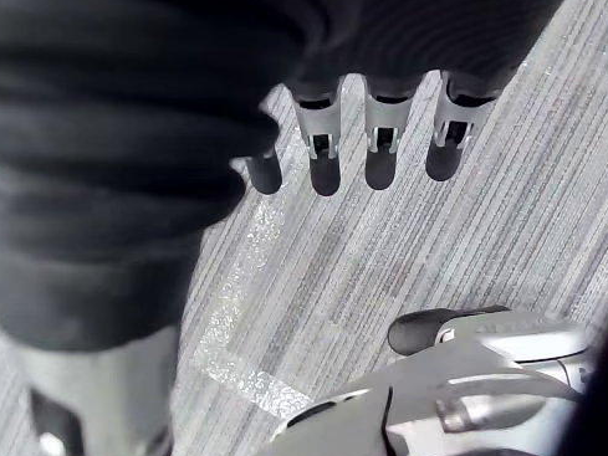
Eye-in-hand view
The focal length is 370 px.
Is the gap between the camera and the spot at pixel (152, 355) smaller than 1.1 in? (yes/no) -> no
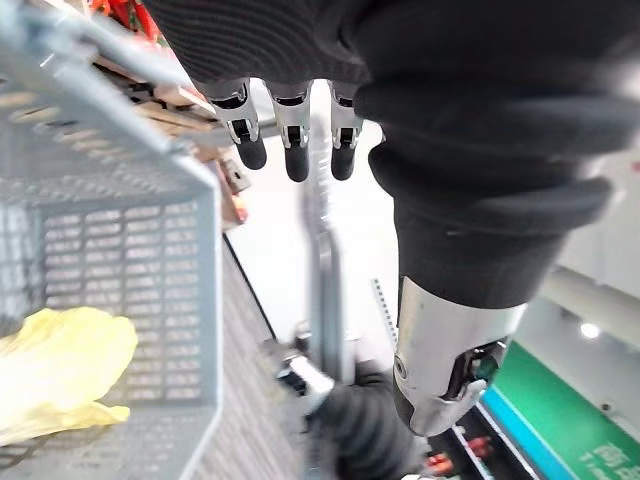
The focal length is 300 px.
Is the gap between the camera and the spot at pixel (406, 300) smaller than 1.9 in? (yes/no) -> no
